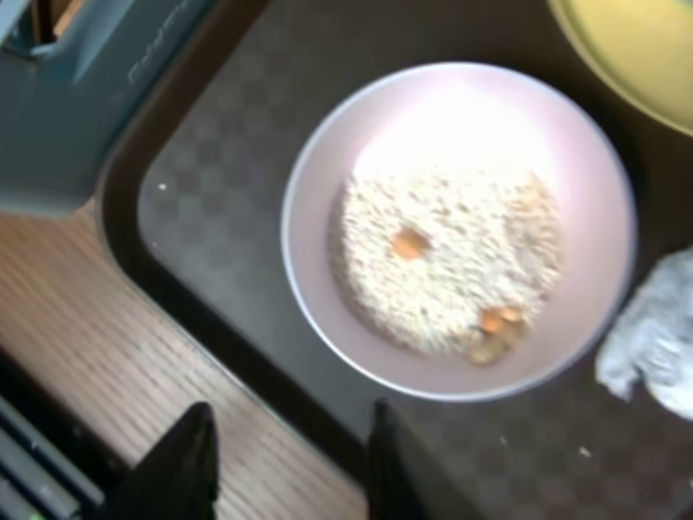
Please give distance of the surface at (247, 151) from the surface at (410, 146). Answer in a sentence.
The real-world distance between the surface at (247, 151) and the surface at (410, 146) is approximately 7.4 centimetres.

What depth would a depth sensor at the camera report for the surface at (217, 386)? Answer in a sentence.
Seen from the camera, the surface at (217, 386) lies at a depth of 26.9 centimetres.

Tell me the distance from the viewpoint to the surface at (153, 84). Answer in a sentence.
The camera sees the surface at (153, 84) at a depth of 25.0 centimetres.

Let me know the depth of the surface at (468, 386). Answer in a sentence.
From the viewpoint of this photo, the surface at (468, 386) is 22.8 centimetres away.

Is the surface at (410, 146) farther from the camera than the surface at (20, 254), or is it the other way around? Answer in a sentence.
Of the surface at (410, 146) and the surface at (20, 254), the more remote from the camera is the surface at (20, 254).

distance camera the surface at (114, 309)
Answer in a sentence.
The surface at (114, 309) appears at a camera distance of 27.4 centimetres.

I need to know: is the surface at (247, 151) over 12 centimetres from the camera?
Yes.

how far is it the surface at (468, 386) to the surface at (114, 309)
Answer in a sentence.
distance from the surface at (468, 386) to the surface at (114, 309) is roughly 17.0 centimetres

